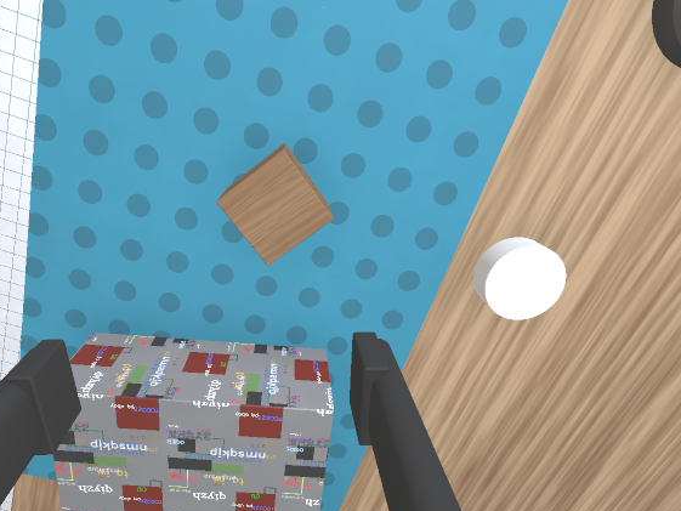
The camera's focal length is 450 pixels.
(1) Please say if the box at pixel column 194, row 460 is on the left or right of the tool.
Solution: left
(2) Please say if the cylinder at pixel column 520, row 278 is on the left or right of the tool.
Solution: right
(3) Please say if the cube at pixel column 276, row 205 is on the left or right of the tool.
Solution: right
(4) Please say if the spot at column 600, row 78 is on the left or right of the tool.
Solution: right
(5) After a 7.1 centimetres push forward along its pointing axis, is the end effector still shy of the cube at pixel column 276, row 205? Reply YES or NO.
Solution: YES
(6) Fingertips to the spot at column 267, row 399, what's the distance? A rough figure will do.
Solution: 0.19 metres
